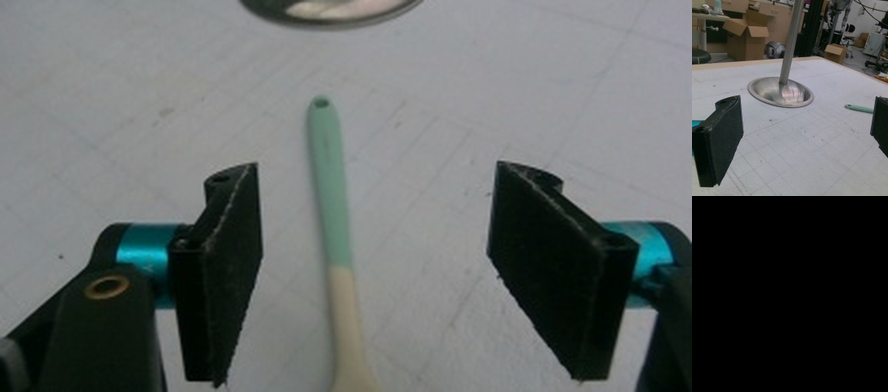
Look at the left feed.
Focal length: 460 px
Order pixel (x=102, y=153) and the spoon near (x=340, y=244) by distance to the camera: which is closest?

the spoon near (x=340, y=244)

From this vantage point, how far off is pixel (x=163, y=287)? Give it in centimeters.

7.3 cm

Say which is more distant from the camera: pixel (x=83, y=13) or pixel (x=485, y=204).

pixel (x=83, y=13)

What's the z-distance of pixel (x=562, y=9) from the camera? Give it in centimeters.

30.4 cm

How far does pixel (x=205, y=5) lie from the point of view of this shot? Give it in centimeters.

32.4 cm

